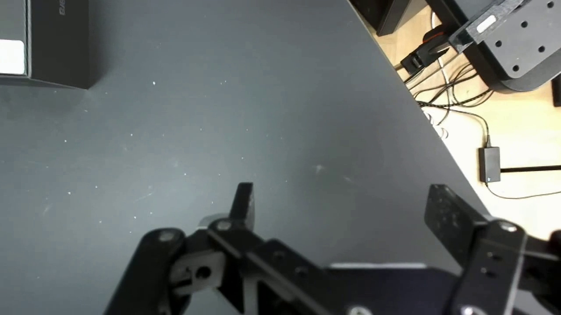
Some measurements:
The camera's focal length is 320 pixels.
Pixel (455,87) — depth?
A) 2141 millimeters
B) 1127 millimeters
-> B
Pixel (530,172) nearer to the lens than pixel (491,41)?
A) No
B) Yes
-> A
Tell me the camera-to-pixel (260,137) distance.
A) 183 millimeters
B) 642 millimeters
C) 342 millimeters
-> C
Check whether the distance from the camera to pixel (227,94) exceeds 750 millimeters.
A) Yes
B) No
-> B
